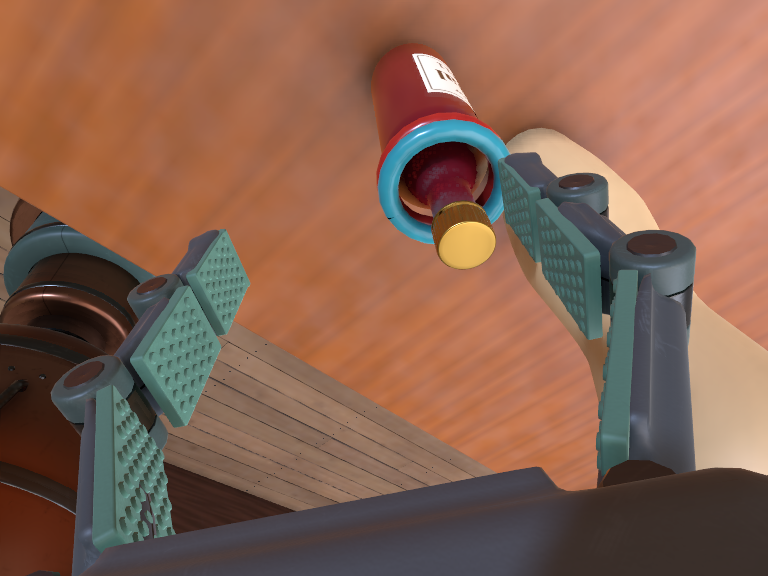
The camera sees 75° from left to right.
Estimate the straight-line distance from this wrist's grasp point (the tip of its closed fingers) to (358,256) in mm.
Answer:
375

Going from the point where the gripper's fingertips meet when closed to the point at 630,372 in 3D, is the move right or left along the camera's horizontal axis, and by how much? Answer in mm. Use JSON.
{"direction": "right", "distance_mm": 44}

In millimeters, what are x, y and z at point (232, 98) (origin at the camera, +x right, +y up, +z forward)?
(-129, 161, 426)

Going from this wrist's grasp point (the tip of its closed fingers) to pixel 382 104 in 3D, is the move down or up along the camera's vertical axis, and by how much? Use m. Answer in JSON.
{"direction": "up", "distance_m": 0.113}

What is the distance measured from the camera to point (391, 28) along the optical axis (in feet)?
1.314

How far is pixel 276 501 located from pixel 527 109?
8.719 feet

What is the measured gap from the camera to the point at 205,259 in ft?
0.528

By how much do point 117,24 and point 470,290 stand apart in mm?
421

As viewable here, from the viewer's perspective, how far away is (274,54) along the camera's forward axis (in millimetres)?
406

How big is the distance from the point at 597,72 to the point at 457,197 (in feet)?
0.883

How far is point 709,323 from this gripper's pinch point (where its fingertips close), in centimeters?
20.2

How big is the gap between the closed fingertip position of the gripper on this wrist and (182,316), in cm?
6.3

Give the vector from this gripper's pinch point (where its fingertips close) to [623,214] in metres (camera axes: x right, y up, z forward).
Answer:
(0.169, 0.034, 0.171)

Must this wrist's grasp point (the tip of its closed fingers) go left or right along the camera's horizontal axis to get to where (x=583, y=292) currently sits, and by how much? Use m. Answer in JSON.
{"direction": "right", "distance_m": 0.051}

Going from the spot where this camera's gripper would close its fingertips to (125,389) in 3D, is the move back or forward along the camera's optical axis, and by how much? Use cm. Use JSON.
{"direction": "back", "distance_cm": 5.3}

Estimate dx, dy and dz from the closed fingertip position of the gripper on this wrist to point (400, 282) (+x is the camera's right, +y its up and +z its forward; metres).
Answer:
(0.025, -0.009, 0.403)

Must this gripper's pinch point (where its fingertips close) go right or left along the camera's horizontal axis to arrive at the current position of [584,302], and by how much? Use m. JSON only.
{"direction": "right", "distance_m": 0.052}

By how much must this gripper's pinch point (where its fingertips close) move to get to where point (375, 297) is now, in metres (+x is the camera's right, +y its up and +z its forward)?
(-0.004, -0.027, 0.415)

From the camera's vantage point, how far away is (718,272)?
601mm

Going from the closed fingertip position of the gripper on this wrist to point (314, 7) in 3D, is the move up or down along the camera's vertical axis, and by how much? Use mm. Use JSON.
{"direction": "up", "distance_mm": 201}
